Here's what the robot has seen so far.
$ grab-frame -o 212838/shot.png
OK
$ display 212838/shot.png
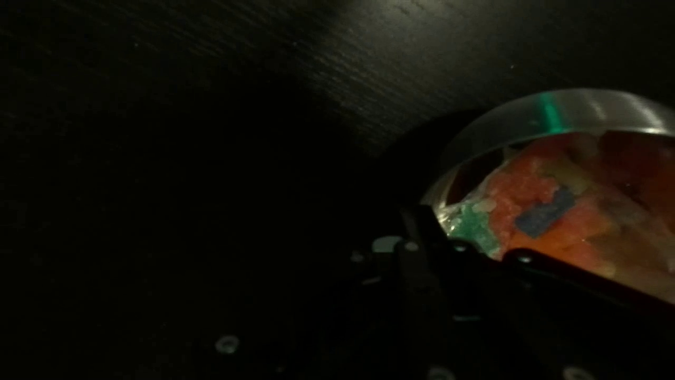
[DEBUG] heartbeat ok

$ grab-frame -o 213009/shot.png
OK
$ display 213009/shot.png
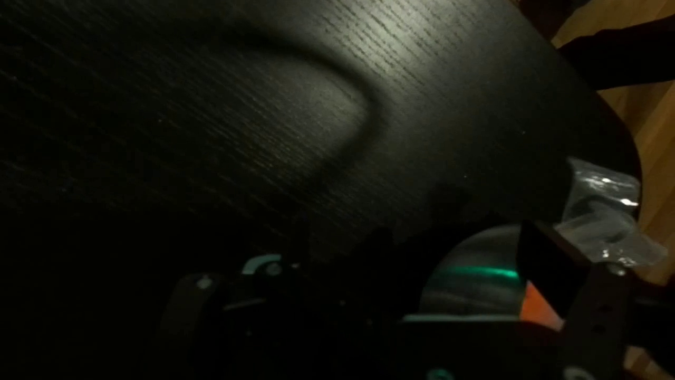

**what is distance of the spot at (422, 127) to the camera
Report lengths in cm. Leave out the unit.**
23.8

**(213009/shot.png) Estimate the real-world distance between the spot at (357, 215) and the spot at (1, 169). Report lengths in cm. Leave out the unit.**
18.4

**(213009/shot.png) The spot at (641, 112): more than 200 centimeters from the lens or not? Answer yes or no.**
No.

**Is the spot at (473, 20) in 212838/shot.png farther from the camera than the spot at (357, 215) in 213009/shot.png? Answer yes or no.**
No.

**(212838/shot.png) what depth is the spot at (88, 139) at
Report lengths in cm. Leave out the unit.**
19.2

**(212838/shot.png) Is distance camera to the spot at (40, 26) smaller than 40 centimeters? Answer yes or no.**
Yes.

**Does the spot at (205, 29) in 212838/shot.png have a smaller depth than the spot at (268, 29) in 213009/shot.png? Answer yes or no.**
Yes.

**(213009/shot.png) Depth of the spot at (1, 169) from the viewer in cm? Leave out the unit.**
18.8

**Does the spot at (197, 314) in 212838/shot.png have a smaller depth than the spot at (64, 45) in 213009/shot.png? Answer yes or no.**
No.

